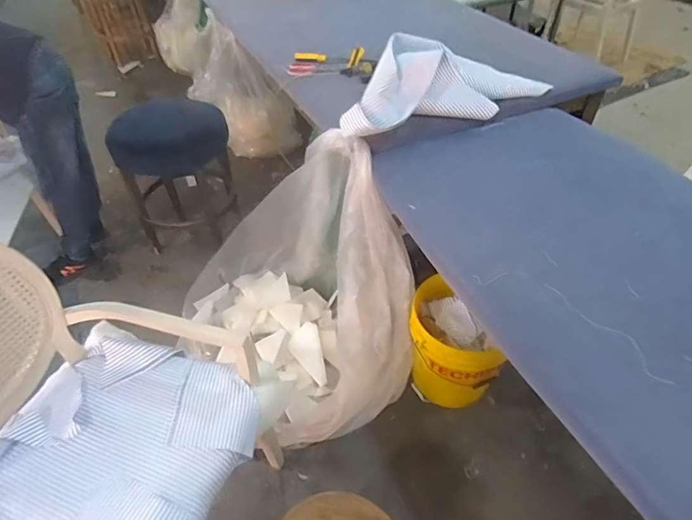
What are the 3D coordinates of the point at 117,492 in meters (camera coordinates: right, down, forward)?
(-0.454, 0.461, 0.893)

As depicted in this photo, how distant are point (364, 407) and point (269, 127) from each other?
1.643m

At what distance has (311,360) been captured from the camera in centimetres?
155.3

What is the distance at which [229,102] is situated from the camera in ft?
7.663

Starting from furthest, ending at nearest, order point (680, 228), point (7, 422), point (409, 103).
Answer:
point (409, 103) > point (7, 422) > point (680, 228)

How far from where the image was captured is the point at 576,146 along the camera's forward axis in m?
1.047

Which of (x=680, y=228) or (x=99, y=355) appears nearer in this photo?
(x=680, y=228)

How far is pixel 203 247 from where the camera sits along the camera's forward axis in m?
2.127

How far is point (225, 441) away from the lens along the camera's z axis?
975 mm

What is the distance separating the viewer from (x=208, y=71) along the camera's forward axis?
2.362 metres

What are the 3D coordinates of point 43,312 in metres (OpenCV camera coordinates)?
(-0.680, 0.119, 1.011)

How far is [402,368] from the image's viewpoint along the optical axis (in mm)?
1439

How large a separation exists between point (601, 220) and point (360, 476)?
0.978 m

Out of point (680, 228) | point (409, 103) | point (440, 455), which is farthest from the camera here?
point (440, 455)

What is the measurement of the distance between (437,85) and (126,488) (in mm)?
1248

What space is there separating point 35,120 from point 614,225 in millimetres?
1784

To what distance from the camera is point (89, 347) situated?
1116mm

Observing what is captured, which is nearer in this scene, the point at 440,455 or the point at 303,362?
the point at 440,455

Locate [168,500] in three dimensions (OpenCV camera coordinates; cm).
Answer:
(-35.0, 47.5, 88.9)

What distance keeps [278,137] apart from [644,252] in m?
1.977

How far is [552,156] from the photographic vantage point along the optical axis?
1061 mm

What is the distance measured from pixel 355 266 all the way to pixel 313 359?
0.393 meters

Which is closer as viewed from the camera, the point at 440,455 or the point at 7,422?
the point at 7,422
